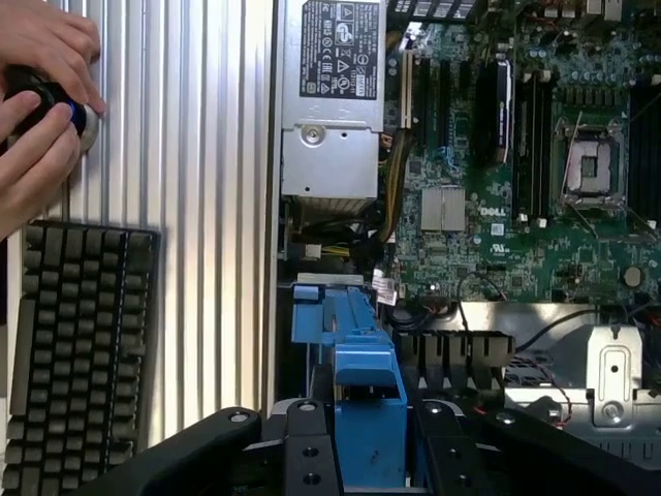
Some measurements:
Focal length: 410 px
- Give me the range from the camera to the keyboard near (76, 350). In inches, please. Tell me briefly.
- 15.4 inches, roughly.
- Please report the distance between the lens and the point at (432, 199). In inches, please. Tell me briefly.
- The depth is 16.0 inches.
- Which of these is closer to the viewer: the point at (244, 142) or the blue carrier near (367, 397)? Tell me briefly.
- Looks like the blue carrier near (367, 397).
